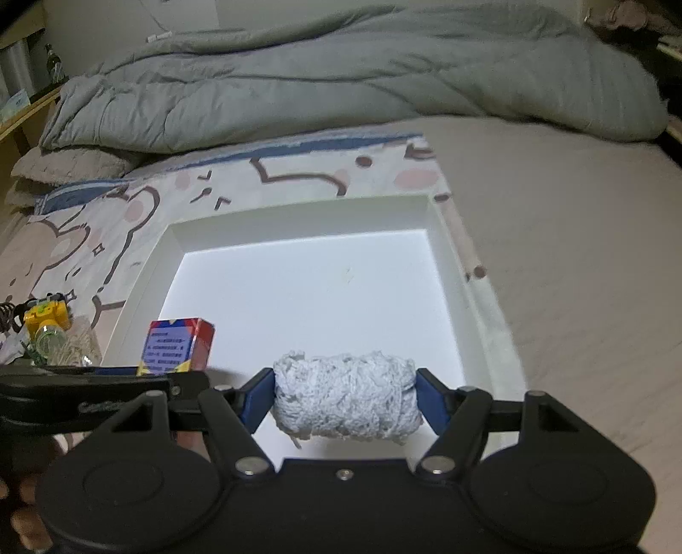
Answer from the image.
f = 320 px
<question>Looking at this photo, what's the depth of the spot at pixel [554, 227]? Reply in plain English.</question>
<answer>The camera sees the spot at pixel [554, 227] at a depth of 0.357 m.</answer>
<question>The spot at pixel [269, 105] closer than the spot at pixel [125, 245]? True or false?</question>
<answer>false</answer>
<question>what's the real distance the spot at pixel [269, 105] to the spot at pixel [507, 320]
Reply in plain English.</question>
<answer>The straight-line distance between the spot at pixel [269, 105] and the spot at pixel [507, 320] is 0.594 m.</answer>
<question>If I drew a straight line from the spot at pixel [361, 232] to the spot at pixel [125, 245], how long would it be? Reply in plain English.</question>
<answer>The spot at pixel [361, 232] and the spot at pixel [125, 245] are 0.364 m apart.</answer>
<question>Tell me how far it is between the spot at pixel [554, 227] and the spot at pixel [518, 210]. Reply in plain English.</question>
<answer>The spot at pixel [554, 227] and the spot at pixel [518, 210] are 0.056 m apart.</answer>
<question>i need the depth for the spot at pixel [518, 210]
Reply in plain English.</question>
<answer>Relative to the camera, the spot at pixel [518, 210] sits at a depth of 0.382 m.</answer>
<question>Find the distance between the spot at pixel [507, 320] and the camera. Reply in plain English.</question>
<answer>The spot at pixel [507, 320] lies at roughly 0.281 m from the camera.</answer>
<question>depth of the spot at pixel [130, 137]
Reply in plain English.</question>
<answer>The spot at pixel [130, 137] is at a depth of 0.541 m.</answer>
